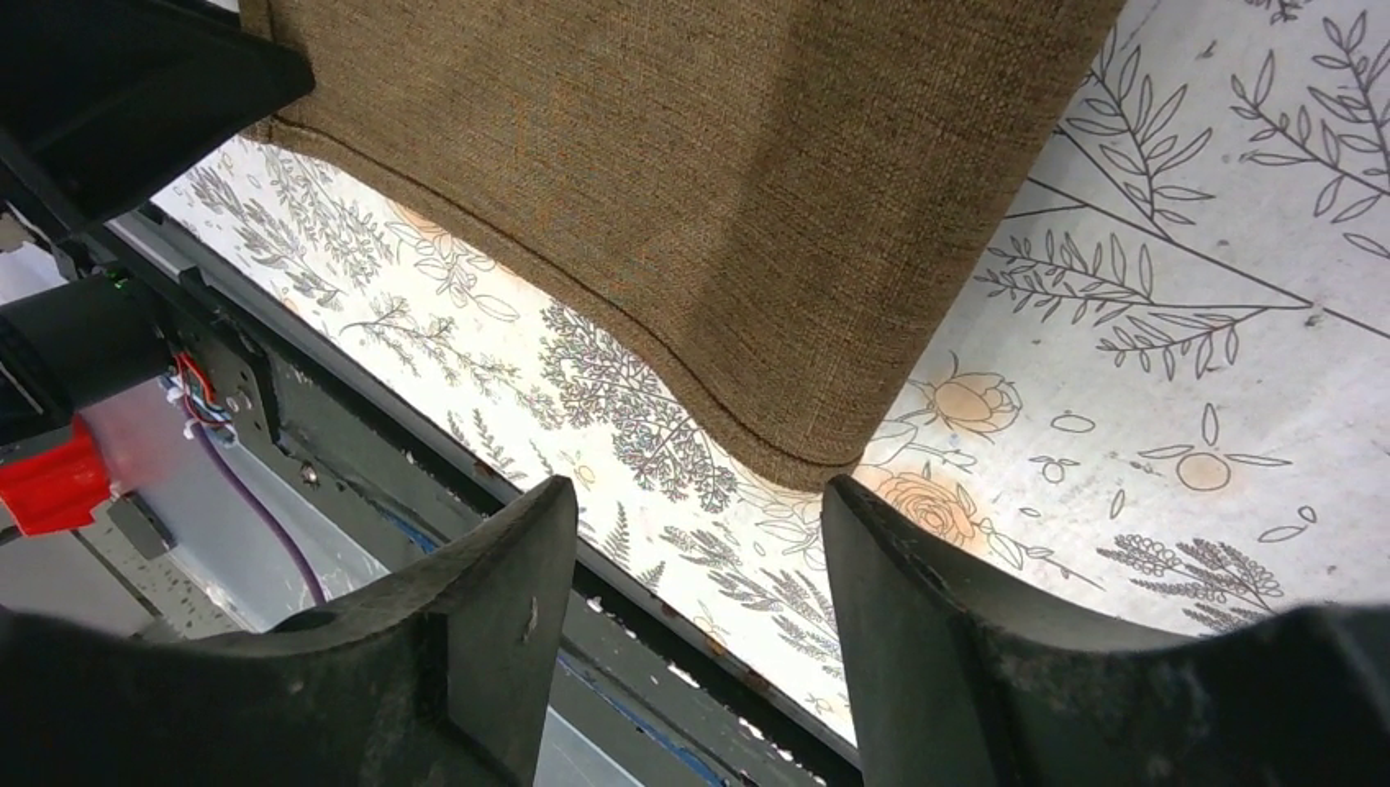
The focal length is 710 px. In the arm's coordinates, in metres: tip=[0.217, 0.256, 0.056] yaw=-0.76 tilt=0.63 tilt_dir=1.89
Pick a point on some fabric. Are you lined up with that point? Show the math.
Fabric: pixel (736, 164)
Spot straight below the gripper: (776, 408)
Gap right in the picture ≈ -0.018 m
Gap up in the picture ≈ 0.054 m
Picture right, in the arm's axes = (cos(yaw), sin(yaw)) = (cos(-0.76), sin(-0.76)) = (0.725, -0.689)
Picture up, in the arm's axes = (-sin(yaw), cos(yaw)) = (0.689, 0.725)
Move = gap right × picture right + gap up × picture up = -0.018 × (0.725, -0.689) + 0.054 × (0.689, 0.725) = (0.024, 0.052) m
Target = tip + move = (0.217, 0.256) + (0.024, 0.052) = (0.241, 0.308) m
Distance to move = √(0.024² + 0.052²) = 0.057 m
Lined up (within 0.02 m)? 0.057 ≥ 0.02, so no
